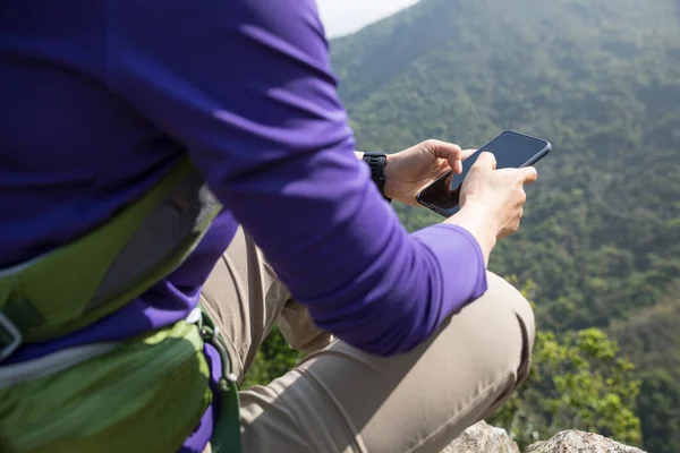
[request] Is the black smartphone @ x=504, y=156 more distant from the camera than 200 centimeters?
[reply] nope
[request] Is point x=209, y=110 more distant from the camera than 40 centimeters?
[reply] yep
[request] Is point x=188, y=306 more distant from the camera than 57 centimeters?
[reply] yep
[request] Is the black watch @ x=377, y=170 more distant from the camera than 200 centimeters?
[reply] nope
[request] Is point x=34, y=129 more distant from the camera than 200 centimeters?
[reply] nope
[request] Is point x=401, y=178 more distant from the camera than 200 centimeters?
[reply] nope
